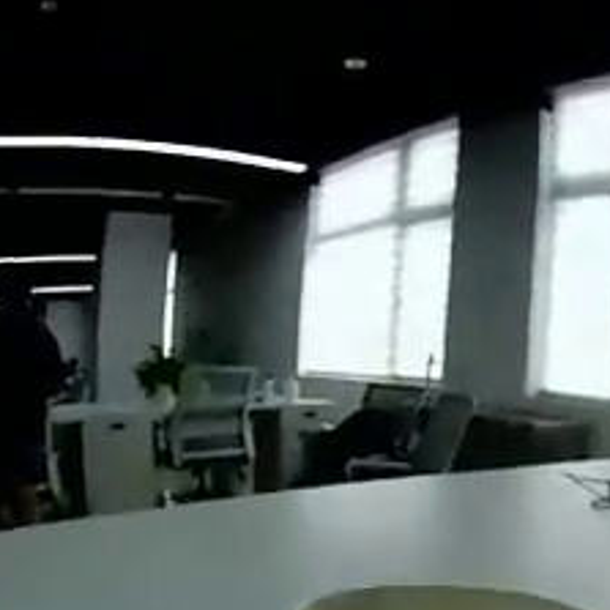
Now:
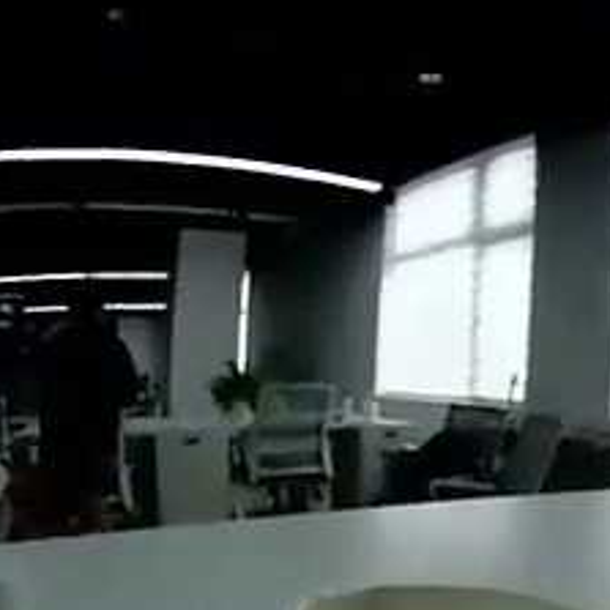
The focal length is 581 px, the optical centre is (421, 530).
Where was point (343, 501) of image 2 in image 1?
[265, 483]
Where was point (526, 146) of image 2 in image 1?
[450, 128]
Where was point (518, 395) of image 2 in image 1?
[435, 373]
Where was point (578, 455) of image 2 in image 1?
[492, 433]
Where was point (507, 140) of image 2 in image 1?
[432, 122]
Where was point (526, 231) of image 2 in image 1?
[446, 212]
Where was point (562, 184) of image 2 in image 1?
[483, 167]
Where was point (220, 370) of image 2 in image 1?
[145, 354]
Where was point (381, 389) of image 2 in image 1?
[302, 369]
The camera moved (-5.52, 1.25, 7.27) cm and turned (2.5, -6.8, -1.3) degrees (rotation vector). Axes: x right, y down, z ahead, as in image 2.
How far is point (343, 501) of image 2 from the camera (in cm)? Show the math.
Match in image 1: (265, 483)
Lens distortion: small
Without the rotation = (265, 483) rotated by (-2.5, 6.8, 1.3) degrees = (338, 507)
Disparity in y = 507 - 501 = 6 px, too small to triangulate
Estimated depth ≈ 338.3 cm
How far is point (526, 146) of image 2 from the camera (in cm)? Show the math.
Match in image 1: (450, 128)
Lens distortion: too large to triangulate
Estimated depth ≈ 307.1 cm
